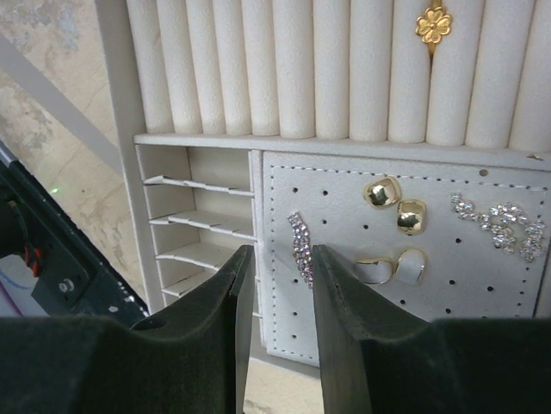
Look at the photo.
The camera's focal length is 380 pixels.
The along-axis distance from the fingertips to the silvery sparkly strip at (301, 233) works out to 0.7 centimeters.
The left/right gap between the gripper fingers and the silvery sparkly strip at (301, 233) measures 0.8 centimeters to the right.
